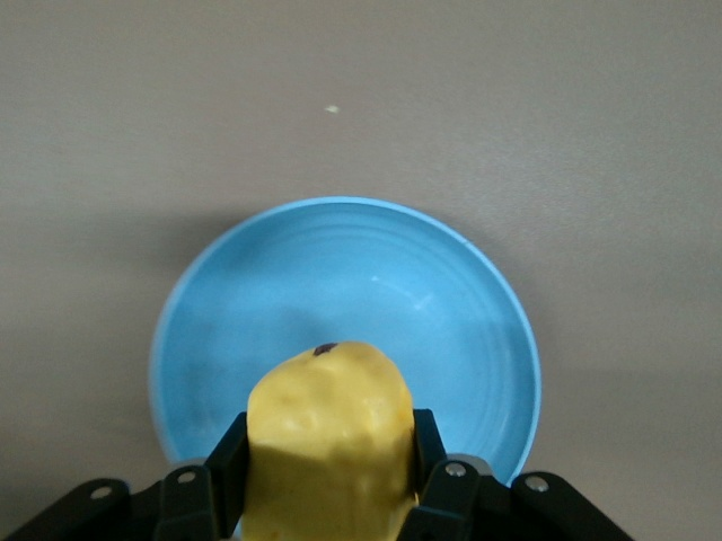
Question: Estimate the distance between the camera and the spot at pixel (703, 469). I need it in cm.
Answer: About 23.6 cm

Question: is there a plate here
(Y/N)
Answer: Y

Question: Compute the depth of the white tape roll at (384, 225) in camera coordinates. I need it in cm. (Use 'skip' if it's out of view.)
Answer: skip

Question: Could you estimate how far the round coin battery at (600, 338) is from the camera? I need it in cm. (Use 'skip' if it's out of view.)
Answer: skip

